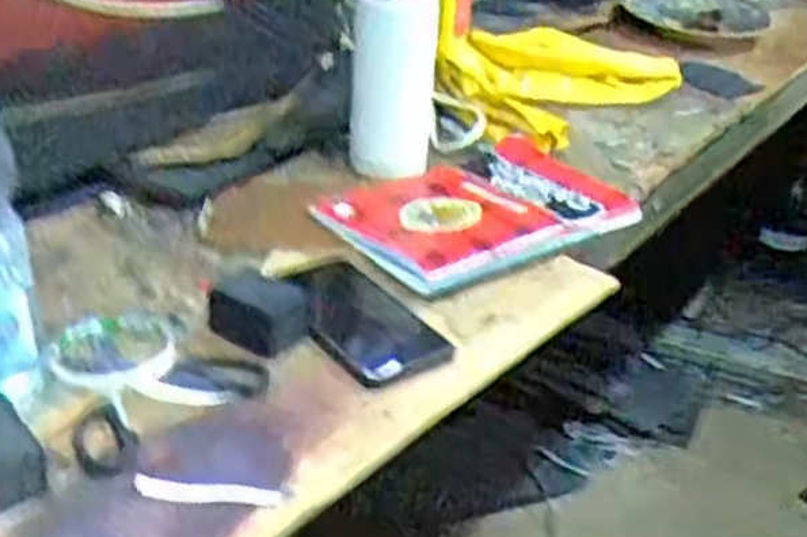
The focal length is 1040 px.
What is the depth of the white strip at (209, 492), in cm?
63.7
